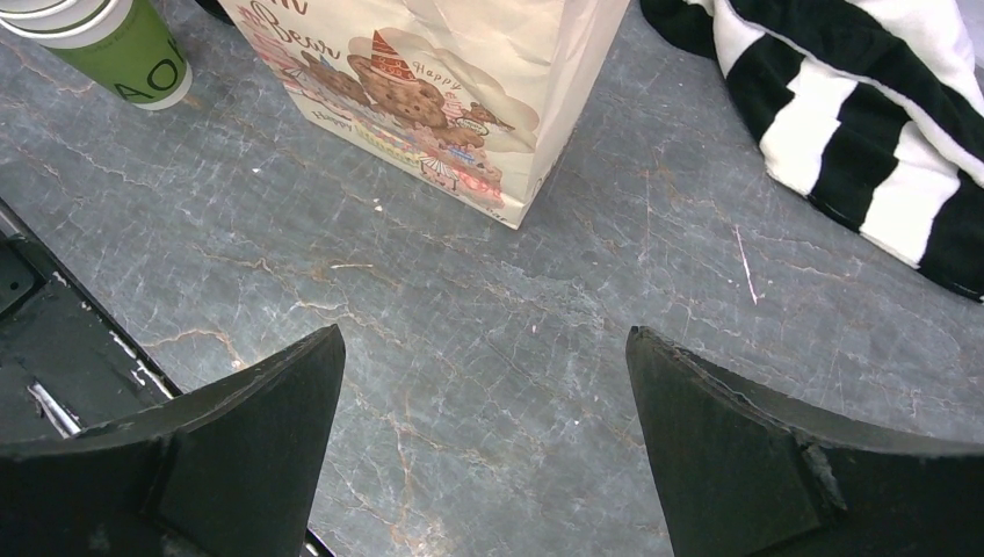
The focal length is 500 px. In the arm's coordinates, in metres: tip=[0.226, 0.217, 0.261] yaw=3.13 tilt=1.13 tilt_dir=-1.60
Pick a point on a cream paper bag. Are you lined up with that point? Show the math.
Cream paper bag: pixel (449, 81)
Spot straight below the gripper: (475, 378)
Gap right in the picture ≈ -0.016 m
Gap up in the picture ≈ 0.136 m
Picture right, in the arm's axes = (cos(yaw), sin(yaw)) = (cos(3.13), sin(3.13)) = (-1.000, 0.012)
Picture up, in the arm's axes = (-sin(yaw), cos(yaw)) = (-0.012, -1.000)
Move = gap right * picture right + gap up * picture up = -0.016 * (-1.000, 0.012) + 0.136 * (-0.012, -1.000) = (0.014, -0.136) m
New position = tip + move = (0.226, 0.217) + (0.014, -0.136) = (0.240, 0.081) m
Length of the move = sqrt(0.014^2 + (-0.136)^2) = 0.137 m
Lined up (within 0.02 m)? 0.137 >= 0.02, so no
